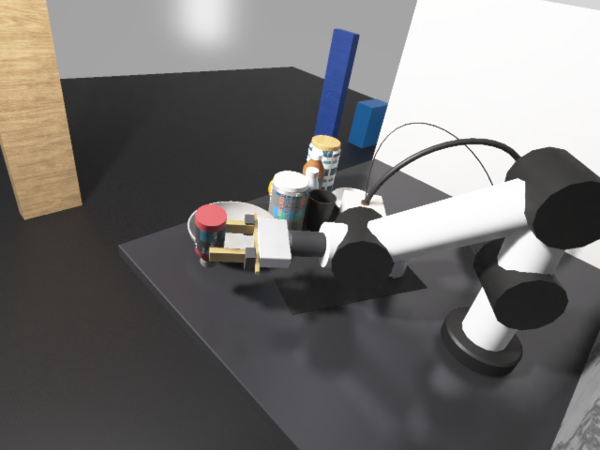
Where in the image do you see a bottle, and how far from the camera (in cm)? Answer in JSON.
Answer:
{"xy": [209, 232], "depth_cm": 60.1}

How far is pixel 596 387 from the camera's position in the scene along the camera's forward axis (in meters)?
0.562

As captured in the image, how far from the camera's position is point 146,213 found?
2.514m

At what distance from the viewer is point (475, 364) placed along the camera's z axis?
0.662 meters

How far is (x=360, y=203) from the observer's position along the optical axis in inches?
35.37

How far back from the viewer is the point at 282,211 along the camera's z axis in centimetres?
87.0

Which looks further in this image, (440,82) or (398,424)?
(440,82)

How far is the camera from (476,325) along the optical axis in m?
0.670

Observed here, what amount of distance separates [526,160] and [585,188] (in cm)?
10.2

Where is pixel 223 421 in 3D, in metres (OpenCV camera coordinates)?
(-0.291, 0.749, 1.482)

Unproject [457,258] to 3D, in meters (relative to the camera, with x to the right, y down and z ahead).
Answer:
(0.386, 0.082, 0.956)

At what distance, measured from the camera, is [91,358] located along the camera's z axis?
161.1 centimetres

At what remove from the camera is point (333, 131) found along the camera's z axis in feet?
7.218

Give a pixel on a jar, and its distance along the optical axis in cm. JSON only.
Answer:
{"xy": [289, 198], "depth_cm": 84.9}

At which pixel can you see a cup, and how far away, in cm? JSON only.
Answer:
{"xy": [319, 209], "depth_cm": 90.1}

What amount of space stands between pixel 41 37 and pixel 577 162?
7.522 feet

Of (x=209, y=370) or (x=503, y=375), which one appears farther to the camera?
(x=209, y=370)

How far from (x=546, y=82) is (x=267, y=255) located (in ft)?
2.820

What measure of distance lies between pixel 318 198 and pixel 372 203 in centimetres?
13.4
